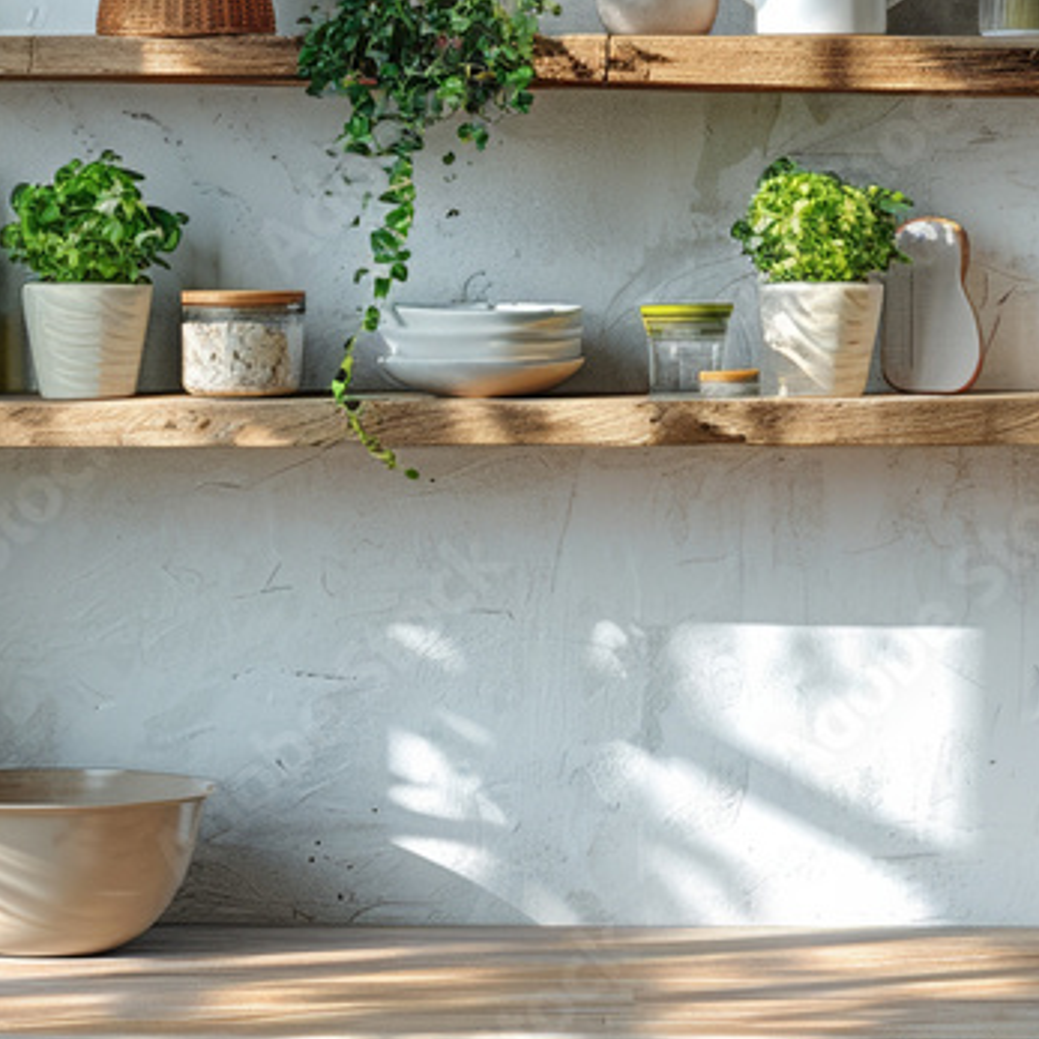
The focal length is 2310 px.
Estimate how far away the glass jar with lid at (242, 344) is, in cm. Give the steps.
Edge pixels: (180, 342), (304, 342)
True span ≈ 13.6 cm
Span in pixels = 304 - 180 = 124 px
Distance = focal length · true span / span in pixels = 2310 · 13.6 / 124 = 253.4 cm
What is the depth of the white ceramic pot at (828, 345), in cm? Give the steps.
Edge pixels: (758, 323), (880, 323)
True span ≈ 13.3 cm
Span in pixels = 880 - 758 = 122 px
Distance = focal length · true span / span in pixels = 2310 · 13.3 / 122 = 251.8 cm
